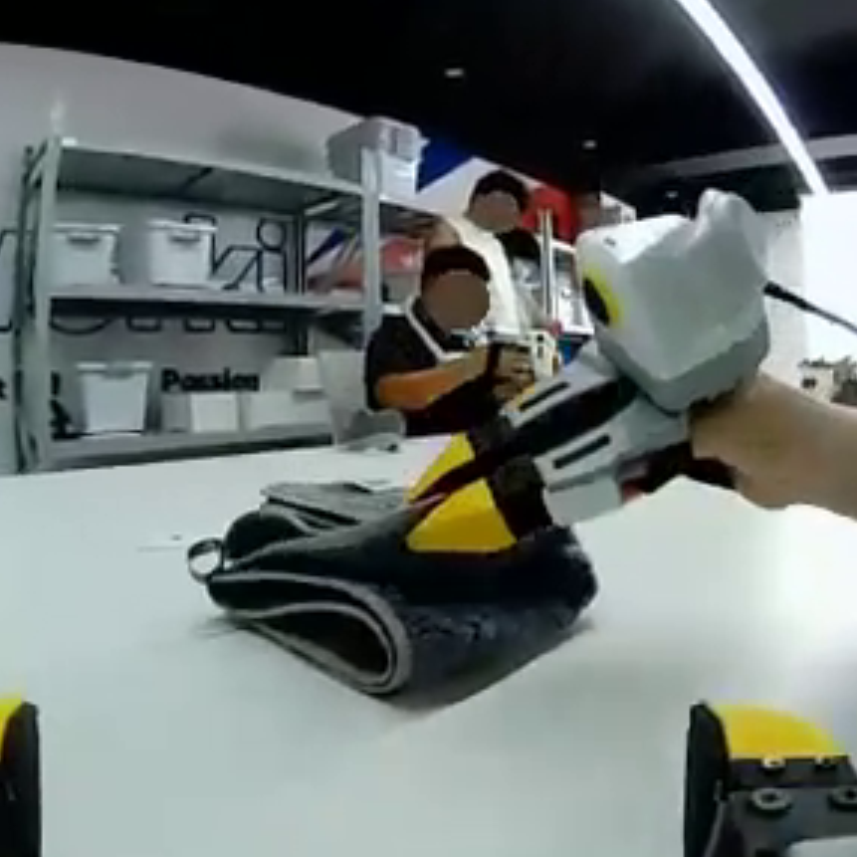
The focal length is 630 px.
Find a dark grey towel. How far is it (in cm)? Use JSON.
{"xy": [315, 568], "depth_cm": 32.3}
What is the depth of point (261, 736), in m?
0.24
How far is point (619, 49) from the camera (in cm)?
334.4
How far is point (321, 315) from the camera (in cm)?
354.4
